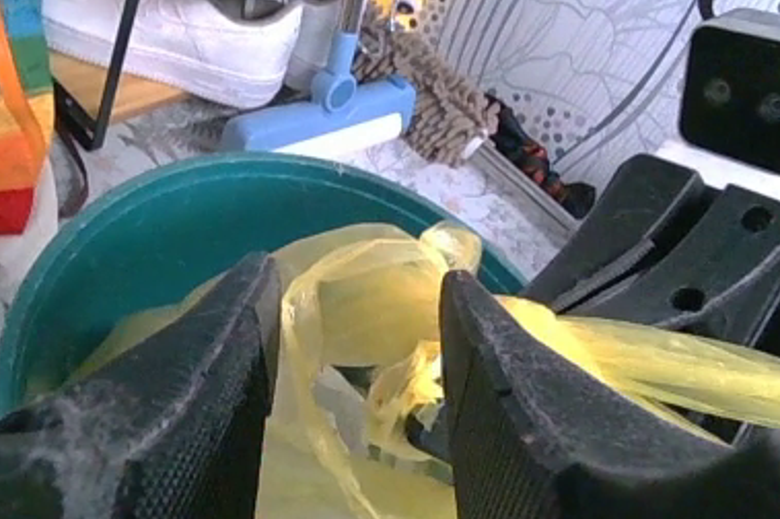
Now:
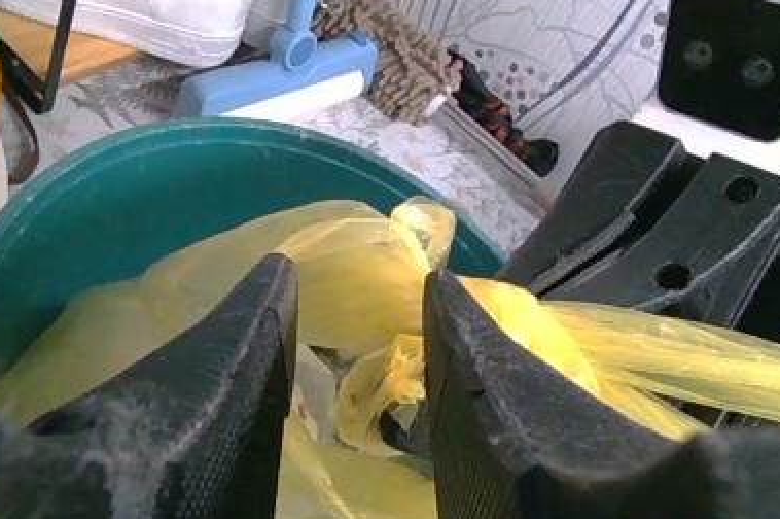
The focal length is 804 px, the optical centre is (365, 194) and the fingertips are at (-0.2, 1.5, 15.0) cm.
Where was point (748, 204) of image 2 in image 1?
[762, 233]
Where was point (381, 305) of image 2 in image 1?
[410, 320]
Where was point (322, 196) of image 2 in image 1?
[355, 222]
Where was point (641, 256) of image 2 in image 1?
[658, 280]
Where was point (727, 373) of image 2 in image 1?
[732, 384]
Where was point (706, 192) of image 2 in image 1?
[722, 221]
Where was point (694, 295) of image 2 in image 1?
[710, 317]
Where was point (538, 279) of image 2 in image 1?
[558, 298]
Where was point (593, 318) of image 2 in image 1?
[607, 332]
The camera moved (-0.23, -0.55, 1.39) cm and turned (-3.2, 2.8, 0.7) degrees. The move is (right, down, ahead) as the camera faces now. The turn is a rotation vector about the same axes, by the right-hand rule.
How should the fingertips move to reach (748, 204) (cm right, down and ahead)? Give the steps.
Same point in image 1: (762, 233)
Lens distortion: small
With the camera's turn undone = (762, 233) rotated by (3.2, -2.8, -0.7) degrees = (714, 183)
Shift in x = 714 − 748 = -34 px
Pixels from centre = 714 − 365 = 349 px
Depth = (focal length × move right − pixels from centre × move ahead) / shift = (804 × (-0.23) − 349 × 1.39) / (-34) = (-184.92 − 485.11) / (-34) = -670.03 / (-34) = 19.7 cm
Right of the camera = (x − centre x) × depth / focal length = (748 − 365) × 19.7 / 804 = 9.4 cm
Down from the camera = (y − centre y) × depth / focal length = (204 − 194) × 19.7 / 804 = 0.2 cm
From the fingertips = (right, down, depth) − fingertips = (9.4, 0.2, 19.7) − (-0.2, 1.5, 15.0) = (9.6, -1.3, 4.7) cm
If I closed now, would that point be between the fingertips? no
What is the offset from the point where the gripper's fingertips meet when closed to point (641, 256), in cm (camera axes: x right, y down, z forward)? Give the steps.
Same point in image 1: (658, 280)
Lens distortion: small
With the camera's turn undone = (658, 280) rotated by (3.2, -2.8, -0.7) degrees = (614, 230)
Shift in x = 614 − 641 = -27 px
Pixels from centre = 614 − 365 = 249 px
Depth = (focal length × move right − pixels from centre × move ahead) / shift = (804 × (-0.23) − 249 × 1.39) / (-27) = (-184.92 − 346.11) / (-27) = -531.03 / (-27) = 19.7 cm
Right of the camera = (x − centre x) × depth / focal length = (641 − 365) × 19.7 / 804 = 6.8 cm
Down from the camera = (y − centre y) × depth / focal length = (256 − 194) × 19.7 / 804 = 1.5 cm
From the fingertips = (right, down, depth) − fingertips = (6.8, 1.5, 19.7) − (-0.2, 1.5, 15.0) = (7.0, 0.0, 4.7) cm
If I closed now, would that point be between the fingertips? no
